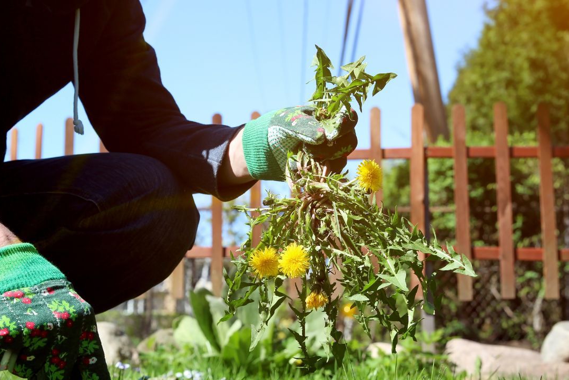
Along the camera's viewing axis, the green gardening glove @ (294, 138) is 105.2 cm out.
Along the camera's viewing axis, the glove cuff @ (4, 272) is 85.9 cm out.
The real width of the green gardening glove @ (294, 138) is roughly 9.0 cm.
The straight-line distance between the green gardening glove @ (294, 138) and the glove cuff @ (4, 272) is 38.5 cm.
